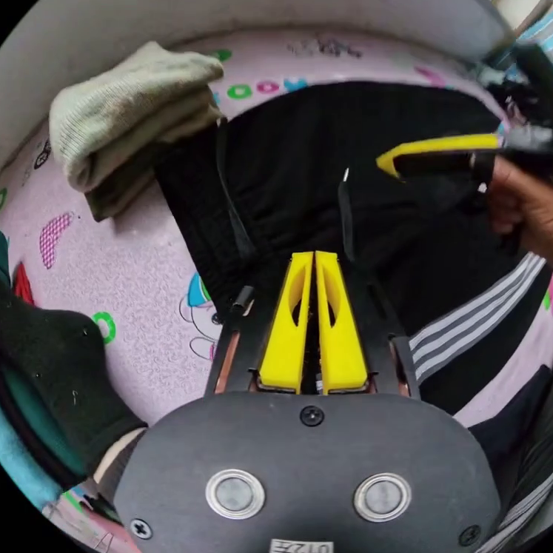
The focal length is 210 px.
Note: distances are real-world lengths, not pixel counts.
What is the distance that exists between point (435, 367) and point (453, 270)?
0.439ft

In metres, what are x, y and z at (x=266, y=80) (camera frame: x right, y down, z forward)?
(-0.031, -0.338, 0.263)

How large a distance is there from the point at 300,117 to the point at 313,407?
1.017ft

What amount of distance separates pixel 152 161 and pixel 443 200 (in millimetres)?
395

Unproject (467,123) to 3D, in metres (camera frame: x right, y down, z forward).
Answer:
(0.465, -0.378, 0.277)

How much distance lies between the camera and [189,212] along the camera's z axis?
0.680 ft

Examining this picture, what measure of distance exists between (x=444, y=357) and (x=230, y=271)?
28.2 cm

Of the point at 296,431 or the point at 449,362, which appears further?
the point at 449,362

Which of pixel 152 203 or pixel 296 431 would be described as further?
pixel 152 203

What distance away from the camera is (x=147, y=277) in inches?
8.37

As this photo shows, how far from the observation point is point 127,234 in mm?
219

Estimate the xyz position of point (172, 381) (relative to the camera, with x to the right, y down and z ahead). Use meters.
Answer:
(-0.115, 0.114, 0.198)

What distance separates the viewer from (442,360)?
0.665ft

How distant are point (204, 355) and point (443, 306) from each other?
0.948ft

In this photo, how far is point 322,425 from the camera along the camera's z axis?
4.7 centimetres

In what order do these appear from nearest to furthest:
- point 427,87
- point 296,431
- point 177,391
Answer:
point 296,431
point 177,391
point 427,87

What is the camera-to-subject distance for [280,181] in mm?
214

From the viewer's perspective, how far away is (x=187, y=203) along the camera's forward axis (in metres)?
0.21

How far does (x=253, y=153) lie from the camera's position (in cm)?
22.0

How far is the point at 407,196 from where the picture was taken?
227mm

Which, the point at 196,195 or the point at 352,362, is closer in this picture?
the point at 352,362

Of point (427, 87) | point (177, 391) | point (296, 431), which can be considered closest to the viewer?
point (296, 431)

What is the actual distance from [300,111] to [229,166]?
137 millimetres
